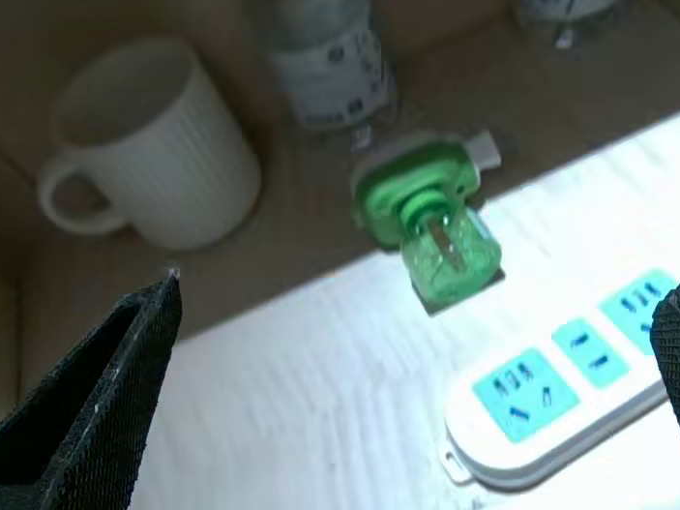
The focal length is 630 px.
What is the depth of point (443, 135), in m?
0.394
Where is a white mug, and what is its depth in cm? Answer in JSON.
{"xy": [148, 135], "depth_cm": 33.2}
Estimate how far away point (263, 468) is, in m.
0.314
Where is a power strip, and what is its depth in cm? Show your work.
Location: (561, 385)
Edges: (585, 292), (657, 403)
Size in pixels = sqrt((657 - 585)^2 + (403 - 292)^2) = 132 px
Actual size ≈ 5.5 cm
Depth = focal length * actual size / size in pixels = 630 * 5.5 / 132 = 26.2 cm
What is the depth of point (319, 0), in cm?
32.6
